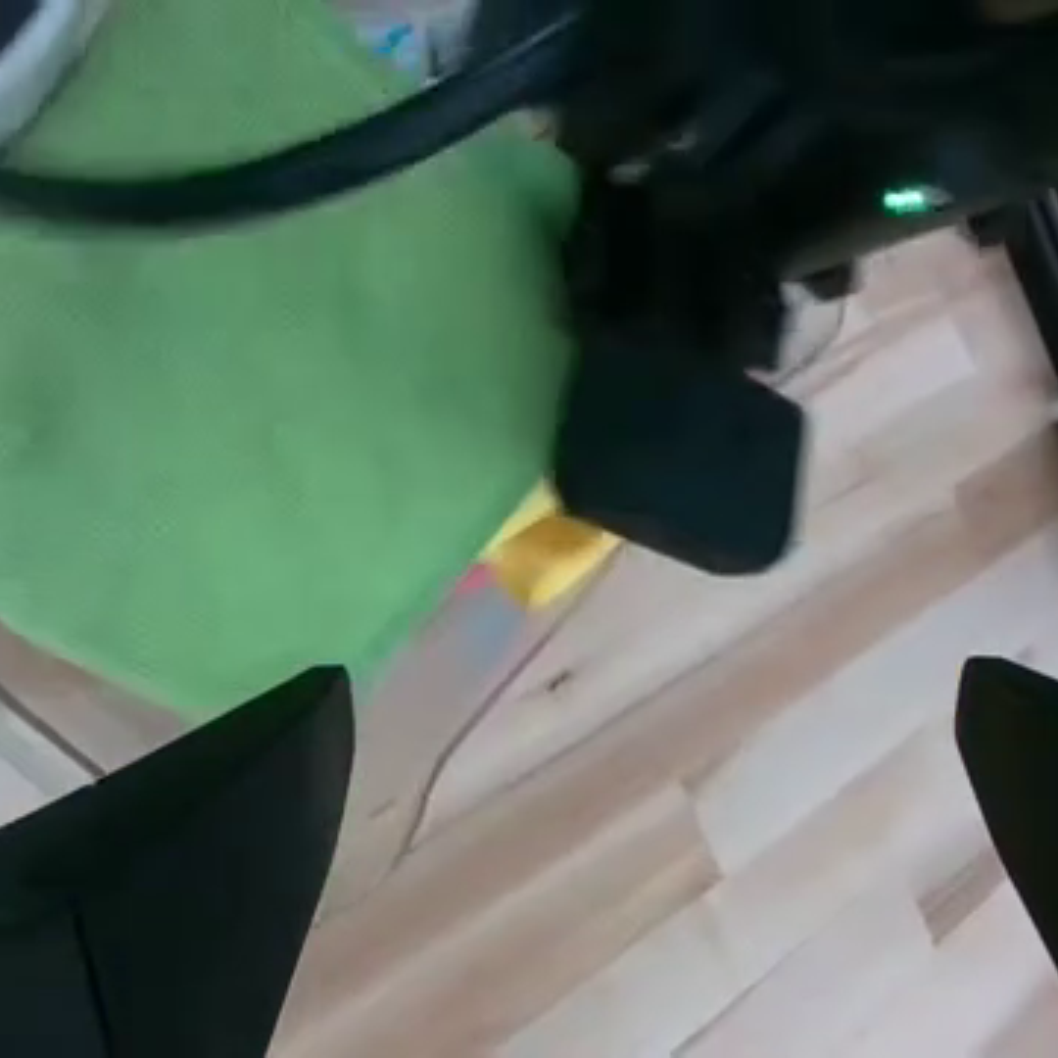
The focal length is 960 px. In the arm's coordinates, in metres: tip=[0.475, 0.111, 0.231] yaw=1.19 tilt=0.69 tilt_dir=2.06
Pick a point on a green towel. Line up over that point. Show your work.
Green towel: pixel (186, 439)
Spot straight below the gripper: (274, 699)
Gap right in the image ≈ -0.042 m
Gap up in the image ≈ 0.056 m
Image right, in the arm's axes = (cos(yaw), sin(yaw)) = (cos(1.19), sin(1.19)) = (0.372, 0.928)
Image up, in the arm's axes = (-sin(yaw), cos(yaw)) = (-0.928, 0.372)
Move = gap right · image right + gap up · image up = -0.042 · (0.372, 0.928) + 0.056 · (-0.928, 0.372) = (-0.068, -0.018) m
Goal = tip + move = (0.475, 0.111) + (-0.068, -0.018) = (0.407, 0.093) m
Length of the move = √((-0.068)² + (-0.018)²) = 0.070 m
Lined up already (within 0.02 m)? 0.070 ≥ 0.02, so no
